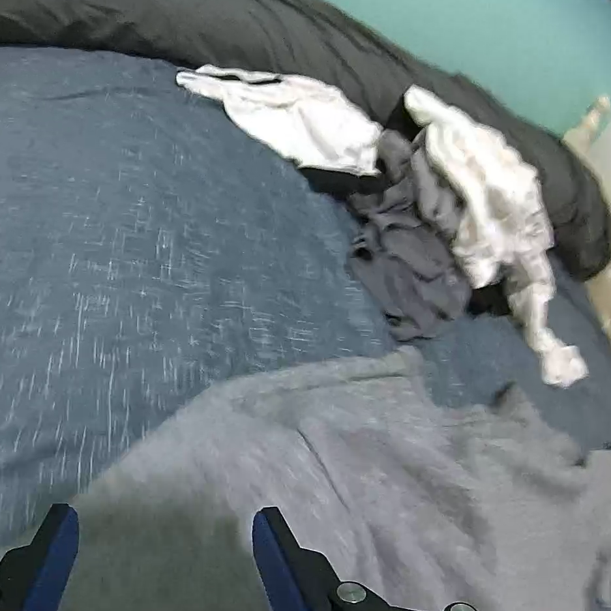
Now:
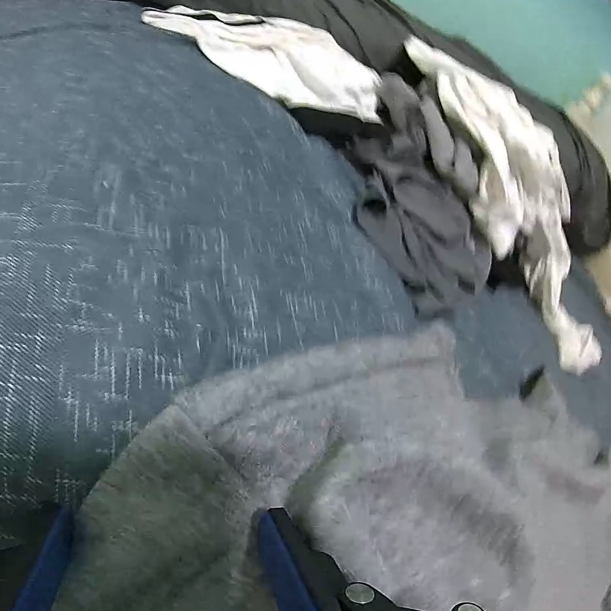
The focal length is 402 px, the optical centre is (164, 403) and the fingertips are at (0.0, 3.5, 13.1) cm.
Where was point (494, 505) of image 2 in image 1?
[453, 489]
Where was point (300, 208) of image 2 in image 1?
[302, 259]
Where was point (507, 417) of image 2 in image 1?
[472, 419]
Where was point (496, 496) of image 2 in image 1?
[456, 482]
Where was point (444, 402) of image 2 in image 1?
[411, 406]
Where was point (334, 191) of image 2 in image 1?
[332, 242]
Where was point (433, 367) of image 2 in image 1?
[401, 379]
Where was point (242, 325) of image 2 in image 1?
[257, 348]
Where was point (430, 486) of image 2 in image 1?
[401, 477]
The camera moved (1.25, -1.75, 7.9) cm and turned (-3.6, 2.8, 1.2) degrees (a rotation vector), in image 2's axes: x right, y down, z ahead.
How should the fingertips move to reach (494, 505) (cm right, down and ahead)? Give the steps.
Same point in image 1: (453, 489)
Lens distortion: too large to triangulate
Depth ≈ 13.6 cm
Right of the camera ≈ 15.5 cm
Down from the camera ≈ 4.8 cm
Offset = (right, down, depth) − fingertips = (15.5, 4.8, 13.6) − (0.0, 3.5, 13.1) = (15.5, 1.3, 0.5) cm
Between the fingers? no
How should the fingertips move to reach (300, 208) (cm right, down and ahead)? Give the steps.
Same point in image 1: (302, 259)
Lens distortion: too large to triangulate
Depth ≈ 21.3 cm
Right of the camera ≈ 8.2 cm
Down from the camera ≈ -11.8 cm
Offset = (right, down, depth) − fingertips = (8.2, -11.8, 21.3) − (0.0, 3.5, 13.1) = (8.2, -15.3, 8.2) cm
Between the fingers? no
